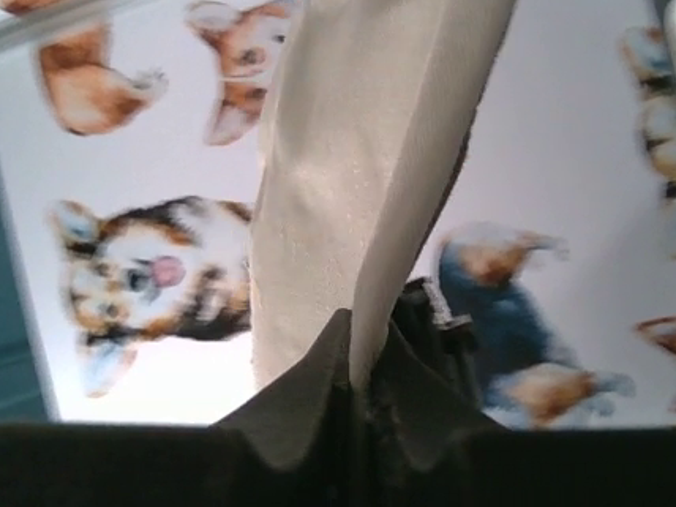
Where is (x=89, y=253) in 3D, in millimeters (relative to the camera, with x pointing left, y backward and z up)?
(367, -935, 0)

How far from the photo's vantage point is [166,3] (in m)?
0.88

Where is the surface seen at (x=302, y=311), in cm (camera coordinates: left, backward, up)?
(1.0, -17.8, -1.7)

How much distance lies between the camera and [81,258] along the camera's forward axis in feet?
3.08

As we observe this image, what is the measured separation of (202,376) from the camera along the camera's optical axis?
0.90 meters

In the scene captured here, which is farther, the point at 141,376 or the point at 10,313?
the point at 10,313

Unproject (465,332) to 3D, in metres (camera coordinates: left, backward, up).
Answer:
(-0.063, -0.302, -0.039)

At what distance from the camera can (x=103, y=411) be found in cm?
94.3

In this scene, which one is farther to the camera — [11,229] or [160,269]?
[11,229]

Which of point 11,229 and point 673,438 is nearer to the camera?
point 673,438

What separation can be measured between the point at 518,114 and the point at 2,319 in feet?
7.17

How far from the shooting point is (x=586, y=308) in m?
0.77

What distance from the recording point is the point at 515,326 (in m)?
0.80

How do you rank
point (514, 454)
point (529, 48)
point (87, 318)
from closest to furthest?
point (514, 454), point (529, 48), point (87, 318)

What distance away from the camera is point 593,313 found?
2.532ft

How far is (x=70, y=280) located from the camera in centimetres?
94.6

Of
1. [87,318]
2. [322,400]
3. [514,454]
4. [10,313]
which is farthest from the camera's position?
[10,313]

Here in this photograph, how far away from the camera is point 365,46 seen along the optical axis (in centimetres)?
15.7

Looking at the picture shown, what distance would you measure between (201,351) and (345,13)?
78.0 centimetres

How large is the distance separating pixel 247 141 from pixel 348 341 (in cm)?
77.6

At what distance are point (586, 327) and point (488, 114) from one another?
0.989 ft

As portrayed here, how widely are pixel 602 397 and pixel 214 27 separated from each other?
2.363 ft

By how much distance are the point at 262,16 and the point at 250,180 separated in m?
0.23
